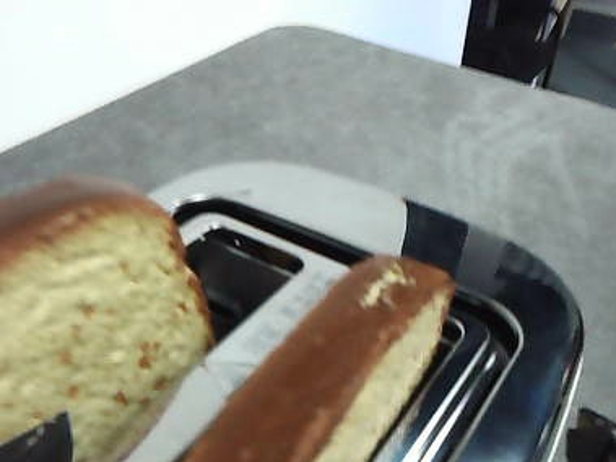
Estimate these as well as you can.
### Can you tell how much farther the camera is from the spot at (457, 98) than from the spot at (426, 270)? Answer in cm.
The gap is 62.0 cm.

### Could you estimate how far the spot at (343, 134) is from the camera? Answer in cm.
About 71.2 cm.

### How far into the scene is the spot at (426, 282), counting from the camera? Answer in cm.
Maybe 16.3 cm.

